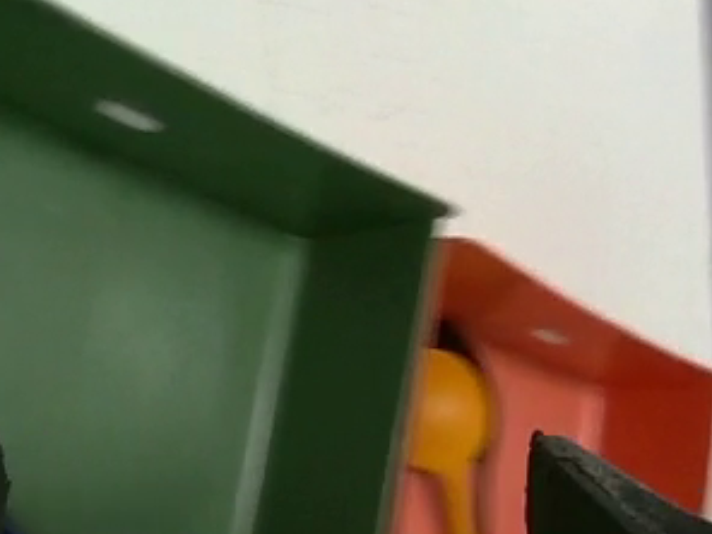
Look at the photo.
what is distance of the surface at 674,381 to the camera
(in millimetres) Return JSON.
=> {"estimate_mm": 397}
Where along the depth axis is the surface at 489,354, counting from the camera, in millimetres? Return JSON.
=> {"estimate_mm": 378}
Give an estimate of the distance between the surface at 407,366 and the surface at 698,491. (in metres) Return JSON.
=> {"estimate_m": 0.186}
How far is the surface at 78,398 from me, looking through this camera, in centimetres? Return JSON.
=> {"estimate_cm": 25.4}
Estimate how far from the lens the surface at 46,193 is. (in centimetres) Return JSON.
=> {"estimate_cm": 25.3}
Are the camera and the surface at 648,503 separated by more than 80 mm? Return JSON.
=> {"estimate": true}
